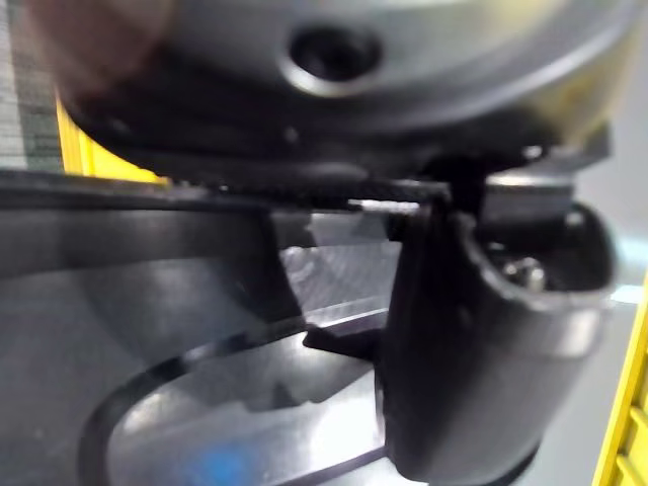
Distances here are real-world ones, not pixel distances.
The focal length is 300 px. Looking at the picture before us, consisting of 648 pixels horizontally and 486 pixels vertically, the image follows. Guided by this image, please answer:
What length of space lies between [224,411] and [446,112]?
10.1 cm

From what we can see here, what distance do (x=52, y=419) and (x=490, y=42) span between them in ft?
0.414

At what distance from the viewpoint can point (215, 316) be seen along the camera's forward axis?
0.089 m

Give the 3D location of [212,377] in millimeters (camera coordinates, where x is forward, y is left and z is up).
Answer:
(93, 38, -36)

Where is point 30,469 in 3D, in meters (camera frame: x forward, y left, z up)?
(0.077, 0.082, -0.055)

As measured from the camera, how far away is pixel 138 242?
2.93 inches

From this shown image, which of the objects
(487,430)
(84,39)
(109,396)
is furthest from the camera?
(109,396)

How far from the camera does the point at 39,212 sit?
63 mm

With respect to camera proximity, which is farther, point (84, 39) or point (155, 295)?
point (155, 295)

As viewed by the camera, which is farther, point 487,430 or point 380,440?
point 380,440

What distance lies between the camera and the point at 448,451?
7.2 centimetres

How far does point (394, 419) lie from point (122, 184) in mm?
86

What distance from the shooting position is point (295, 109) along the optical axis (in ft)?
0.155

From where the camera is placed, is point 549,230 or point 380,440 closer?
point 549,230

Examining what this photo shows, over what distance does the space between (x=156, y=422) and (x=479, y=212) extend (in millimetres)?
104

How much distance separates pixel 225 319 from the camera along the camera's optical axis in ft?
0.295

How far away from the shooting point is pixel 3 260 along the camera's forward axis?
0.207 feet

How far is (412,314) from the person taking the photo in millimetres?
69

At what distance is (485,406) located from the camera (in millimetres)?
60

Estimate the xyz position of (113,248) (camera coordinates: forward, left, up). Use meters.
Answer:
(0.073, 0.054, 0.003)

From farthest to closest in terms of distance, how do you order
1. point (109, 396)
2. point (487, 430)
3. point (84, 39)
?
point (109, 396) > point (487, 430) > point (84, 39)

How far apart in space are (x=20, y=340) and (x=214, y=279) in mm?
45

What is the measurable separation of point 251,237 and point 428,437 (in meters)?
0.068
